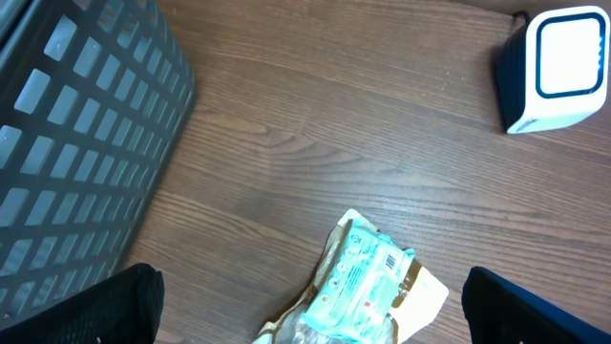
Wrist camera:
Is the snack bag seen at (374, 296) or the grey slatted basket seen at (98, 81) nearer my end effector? The grey slatted basket.
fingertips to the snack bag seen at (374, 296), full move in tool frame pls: Right 7.3 cm, down 19.4 cm, forward 17.1 cm.
